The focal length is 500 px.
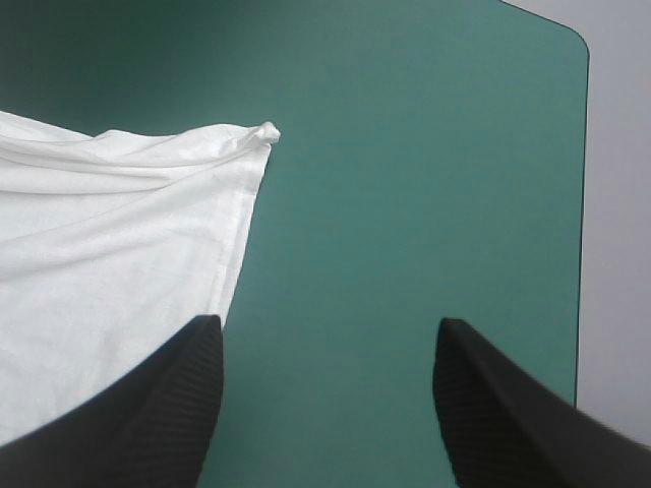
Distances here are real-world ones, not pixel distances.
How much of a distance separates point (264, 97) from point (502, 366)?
42.2 cm

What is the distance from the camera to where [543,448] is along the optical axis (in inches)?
2.73

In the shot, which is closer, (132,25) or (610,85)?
(132,25)

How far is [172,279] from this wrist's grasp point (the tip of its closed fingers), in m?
0.29

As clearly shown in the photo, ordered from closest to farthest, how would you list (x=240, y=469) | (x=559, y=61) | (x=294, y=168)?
(x=240, y=469)
(x=294, y=168)
(x=559, y=61)

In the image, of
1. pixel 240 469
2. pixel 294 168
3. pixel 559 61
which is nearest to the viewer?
pixel 240 469

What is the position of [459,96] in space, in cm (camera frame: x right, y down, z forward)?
(14.4, -13.3, 53.8)

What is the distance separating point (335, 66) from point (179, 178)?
202 millimetres

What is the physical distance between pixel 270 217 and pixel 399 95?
19.5 centimetres

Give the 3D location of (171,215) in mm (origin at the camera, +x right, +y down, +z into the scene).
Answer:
(-122, -4, 400)

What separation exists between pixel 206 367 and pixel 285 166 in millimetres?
364

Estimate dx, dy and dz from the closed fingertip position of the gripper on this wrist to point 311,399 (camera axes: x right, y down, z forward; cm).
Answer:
(-1.2, 10.9, 27.5)

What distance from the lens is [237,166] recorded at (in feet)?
1.44

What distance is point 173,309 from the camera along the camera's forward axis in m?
0.38

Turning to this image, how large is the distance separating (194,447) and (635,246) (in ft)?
1.83

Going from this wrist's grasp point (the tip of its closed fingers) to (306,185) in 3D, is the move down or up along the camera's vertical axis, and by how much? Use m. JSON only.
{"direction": "up", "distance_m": 0.064}

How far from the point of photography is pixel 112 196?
1.318ft

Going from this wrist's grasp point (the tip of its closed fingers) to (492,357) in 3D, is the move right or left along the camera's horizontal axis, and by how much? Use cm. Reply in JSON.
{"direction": "right", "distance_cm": 3.1}

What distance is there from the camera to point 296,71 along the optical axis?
1.635 ft

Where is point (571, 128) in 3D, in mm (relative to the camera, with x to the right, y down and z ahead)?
(273, -102, 562)

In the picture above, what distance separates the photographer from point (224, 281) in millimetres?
404

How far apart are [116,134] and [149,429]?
0.39 m

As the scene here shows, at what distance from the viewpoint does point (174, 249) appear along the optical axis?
1.295ft

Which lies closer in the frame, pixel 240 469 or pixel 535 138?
pixel 240 469

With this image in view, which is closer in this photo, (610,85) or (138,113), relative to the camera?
(138,113)

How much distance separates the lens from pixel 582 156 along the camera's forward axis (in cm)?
55.2

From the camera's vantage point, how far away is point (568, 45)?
1.989ft
